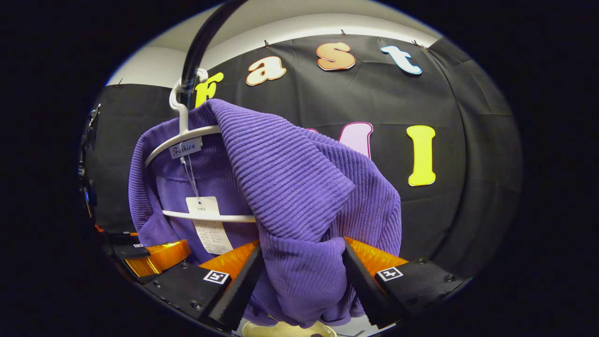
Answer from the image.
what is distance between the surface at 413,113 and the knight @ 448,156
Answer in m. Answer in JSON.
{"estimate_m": null}
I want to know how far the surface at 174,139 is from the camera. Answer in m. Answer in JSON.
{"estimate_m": 0.111}
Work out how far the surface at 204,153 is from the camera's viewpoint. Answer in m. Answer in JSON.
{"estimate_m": 0.120}
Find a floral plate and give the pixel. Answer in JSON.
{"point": null}
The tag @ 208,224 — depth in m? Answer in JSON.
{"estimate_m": 0.135}
